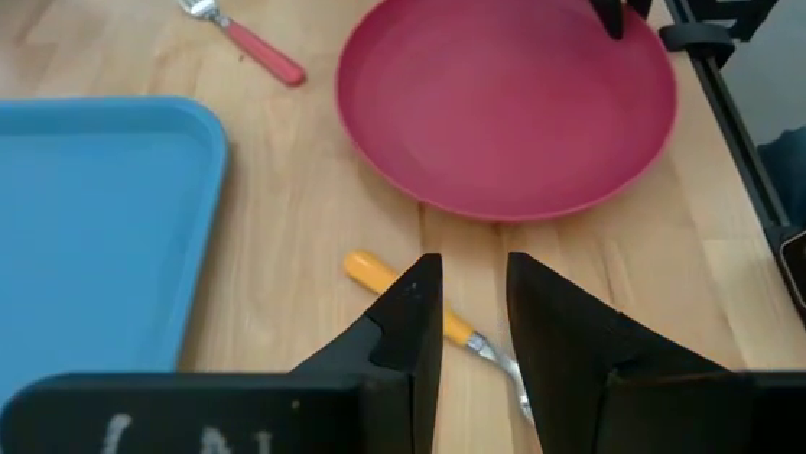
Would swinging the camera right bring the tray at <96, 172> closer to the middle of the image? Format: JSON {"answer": "no"}
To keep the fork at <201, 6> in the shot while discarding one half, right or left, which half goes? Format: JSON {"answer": "right"}
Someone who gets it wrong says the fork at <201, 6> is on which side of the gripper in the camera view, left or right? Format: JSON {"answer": "right"}
